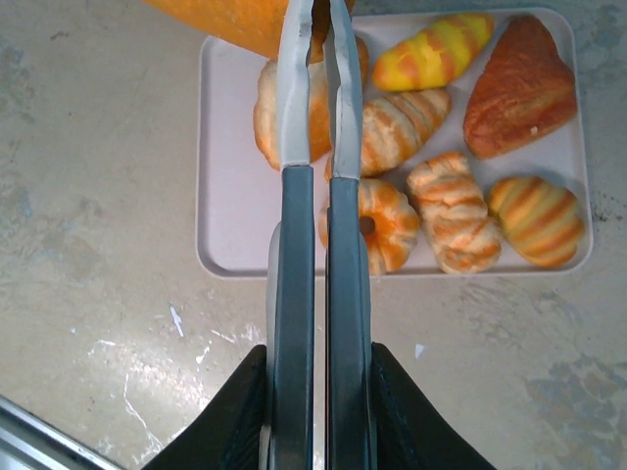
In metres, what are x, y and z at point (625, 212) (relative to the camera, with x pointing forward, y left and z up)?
(0.369, -0.303, 0.019)

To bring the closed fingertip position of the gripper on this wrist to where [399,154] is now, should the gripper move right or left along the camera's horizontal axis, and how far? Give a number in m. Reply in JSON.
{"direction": "right", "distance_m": 0.077}

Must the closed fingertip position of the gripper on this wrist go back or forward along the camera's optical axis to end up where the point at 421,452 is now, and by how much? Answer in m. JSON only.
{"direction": "back", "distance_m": 0.042}

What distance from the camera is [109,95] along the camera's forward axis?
1.381 ft

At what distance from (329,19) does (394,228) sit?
23.6 centimetres

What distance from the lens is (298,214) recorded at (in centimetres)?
8.6

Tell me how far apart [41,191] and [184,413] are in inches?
11.15

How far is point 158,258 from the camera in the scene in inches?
15.62

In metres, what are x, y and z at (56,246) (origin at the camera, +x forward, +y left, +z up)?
(0.406, 0.275, -0.014)

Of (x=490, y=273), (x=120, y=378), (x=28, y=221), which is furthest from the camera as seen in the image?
(x=28, y=221)

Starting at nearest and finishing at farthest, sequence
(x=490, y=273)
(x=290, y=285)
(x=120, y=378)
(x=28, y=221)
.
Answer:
(x=290, y=285) → (x=490, y=273) → (x=120, y=378) → (x=28, y=221)

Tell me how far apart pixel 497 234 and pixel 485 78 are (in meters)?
0.149

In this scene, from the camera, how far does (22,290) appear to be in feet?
1.324

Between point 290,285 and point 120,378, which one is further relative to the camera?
point 120,378

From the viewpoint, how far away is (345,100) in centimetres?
9.9

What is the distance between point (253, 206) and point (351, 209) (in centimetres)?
31.3

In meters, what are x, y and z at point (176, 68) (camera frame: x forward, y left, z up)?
(0.419, 0.150, 0.181)

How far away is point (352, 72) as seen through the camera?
10.2 cm

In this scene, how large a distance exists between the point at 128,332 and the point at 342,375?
37.9 centimetres

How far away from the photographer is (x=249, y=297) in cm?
38.6

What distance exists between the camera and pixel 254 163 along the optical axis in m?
0.398

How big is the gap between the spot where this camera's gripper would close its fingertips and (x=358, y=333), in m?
0.022

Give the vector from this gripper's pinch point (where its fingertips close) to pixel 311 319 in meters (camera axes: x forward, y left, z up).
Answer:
(-0.016, 0.002, 0.015)

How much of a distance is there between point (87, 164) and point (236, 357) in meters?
0.263

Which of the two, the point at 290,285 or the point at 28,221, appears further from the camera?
the point at 28,221

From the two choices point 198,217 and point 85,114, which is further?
point 85,114

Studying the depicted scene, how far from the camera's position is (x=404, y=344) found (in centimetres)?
37.1
